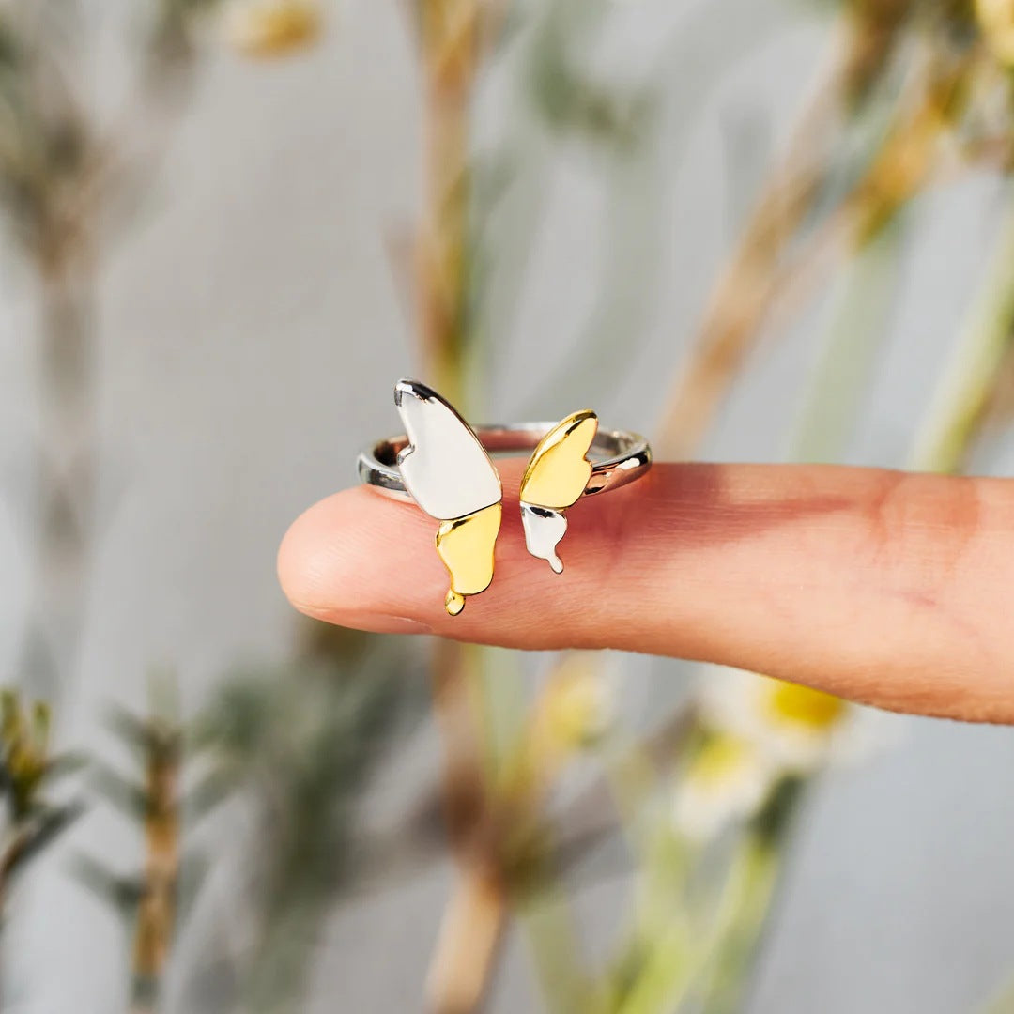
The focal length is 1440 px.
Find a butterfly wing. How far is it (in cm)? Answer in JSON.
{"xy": [557, 483], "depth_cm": 10.0}
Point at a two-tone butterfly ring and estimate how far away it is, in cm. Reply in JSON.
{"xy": [476, 483], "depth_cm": 9.9}
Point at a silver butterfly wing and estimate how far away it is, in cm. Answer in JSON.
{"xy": [442, 456], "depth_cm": 9.7}
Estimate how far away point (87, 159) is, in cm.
13.8
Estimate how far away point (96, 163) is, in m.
0.138
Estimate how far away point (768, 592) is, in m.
0.104
